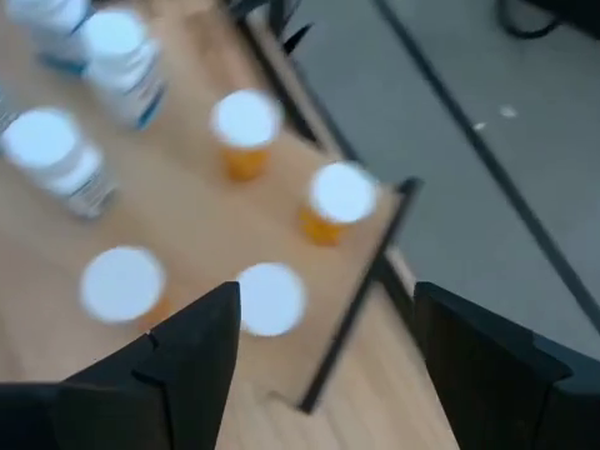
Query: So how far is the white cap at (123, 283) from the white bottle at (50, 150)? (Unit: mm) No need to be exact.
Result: 90mm
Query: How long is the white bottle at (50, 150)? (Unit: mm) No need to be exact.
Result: 79mm
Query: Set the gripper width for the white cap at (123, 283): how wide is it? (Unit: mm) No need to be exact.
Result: 47mm
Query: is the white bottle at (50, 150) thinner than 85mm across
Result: yes
